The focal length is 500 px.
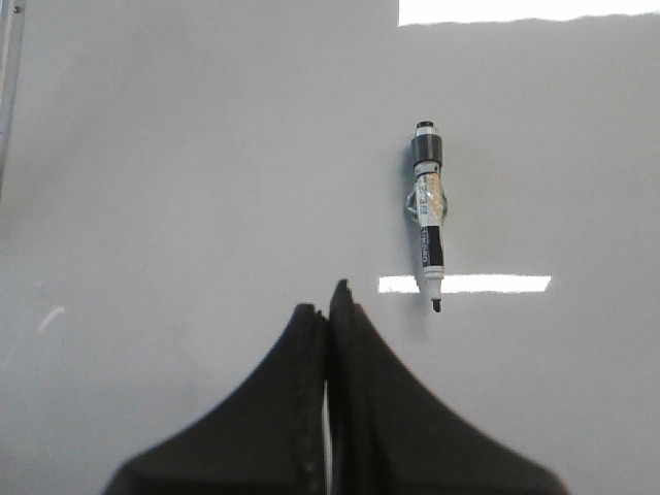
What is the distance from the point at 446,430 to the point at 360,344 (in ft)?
0.102

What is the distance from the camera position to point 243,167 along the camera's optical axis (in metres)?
0.390

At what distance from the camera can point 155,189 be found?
388mm

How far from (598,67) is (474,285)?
19.9 cm

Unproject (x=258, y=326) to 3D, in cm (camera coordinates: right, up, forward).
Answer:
(-5.3, -7.4, 36.8)

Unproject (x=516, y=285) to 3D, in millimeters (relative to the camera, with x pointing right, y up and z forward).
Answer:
(135, -44, 369)

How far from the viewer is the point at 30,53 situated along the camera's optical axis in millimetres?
411

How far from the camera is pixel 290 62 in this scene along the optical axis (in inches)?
15.97

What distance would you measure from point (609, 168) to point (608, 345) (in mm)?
131

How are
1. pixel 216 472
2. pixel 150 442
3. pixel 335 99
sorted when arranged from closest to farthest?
1. pixel 216 472
2. pixel 150 442
3. pixel 335 99

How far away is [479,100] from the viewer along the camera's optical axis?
0.397 metres

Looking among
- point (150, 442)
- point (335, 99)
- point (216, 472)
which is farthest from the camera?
point (335, 99)

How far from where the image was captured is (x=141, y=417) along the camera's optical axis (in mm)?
357

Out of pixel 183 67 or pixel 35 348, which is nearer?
pixel 35 348

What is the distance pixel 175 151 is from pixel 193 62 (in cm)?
7.5

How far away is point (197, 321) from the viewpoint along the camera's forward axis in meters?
0.369

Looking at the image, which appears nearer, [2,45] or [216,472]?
[216,472]

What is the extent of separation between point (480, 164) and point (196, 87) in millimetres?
230

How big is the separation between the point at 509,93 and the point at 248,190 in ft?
0.713

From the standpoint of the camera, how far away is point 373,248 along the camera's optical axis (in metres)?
0.377

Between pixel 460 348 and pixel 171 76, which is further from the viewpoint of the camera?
pixel 171 76

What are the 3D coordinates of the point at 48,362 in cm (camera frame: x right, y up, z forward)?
(-20.2, -9.9, 36.5)

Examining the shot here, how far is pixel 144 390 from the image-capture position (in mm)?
361
